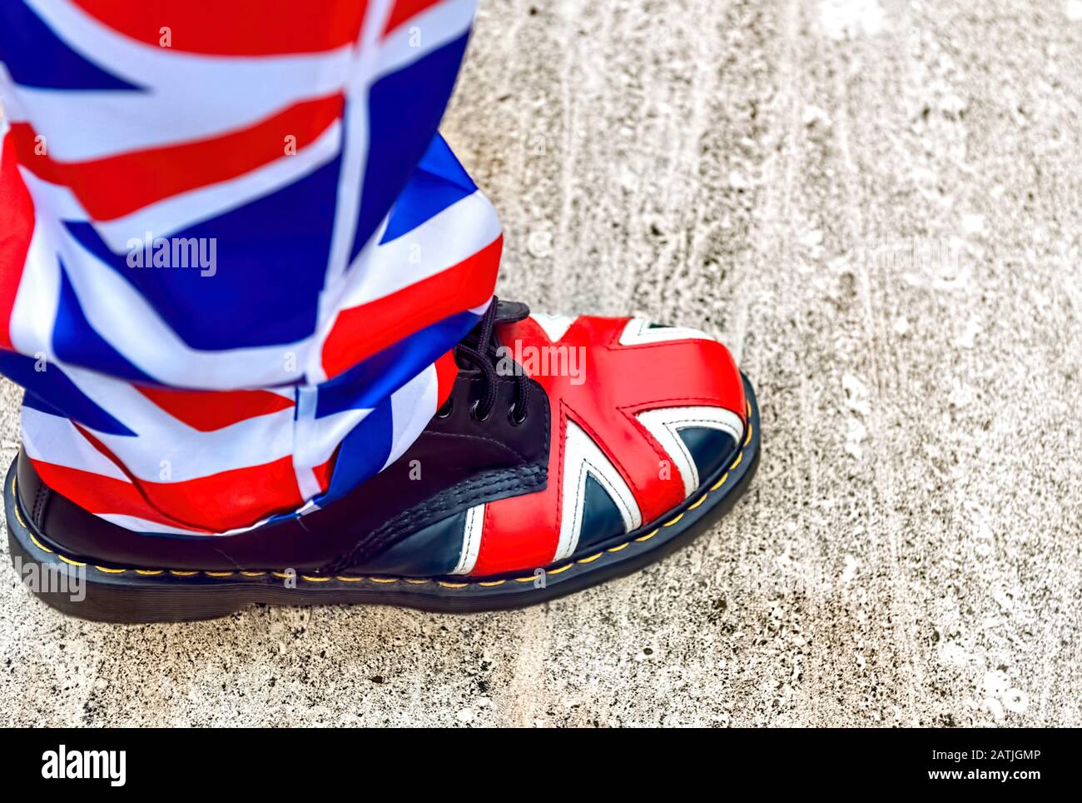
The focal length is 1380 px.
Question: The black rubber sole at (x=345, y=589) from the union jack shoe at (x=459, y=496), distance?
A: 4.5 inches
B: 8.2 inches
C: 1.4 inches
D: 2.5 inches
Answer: D

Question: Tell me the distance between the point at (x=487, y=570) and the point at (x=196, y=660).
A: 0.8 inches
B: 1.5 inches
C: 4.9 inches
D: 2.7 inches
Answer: C

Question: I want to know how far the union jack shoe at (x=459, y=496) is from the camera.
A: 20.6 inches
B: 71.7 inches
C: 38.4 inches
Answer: A

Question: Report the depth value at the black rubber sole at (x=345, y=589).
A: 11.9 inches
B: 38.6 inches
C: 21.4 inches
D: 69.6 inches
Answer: C

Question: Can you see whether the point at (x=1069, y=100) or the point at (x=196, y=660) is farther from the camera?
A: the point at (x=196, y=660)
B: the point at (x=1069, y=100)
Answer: B

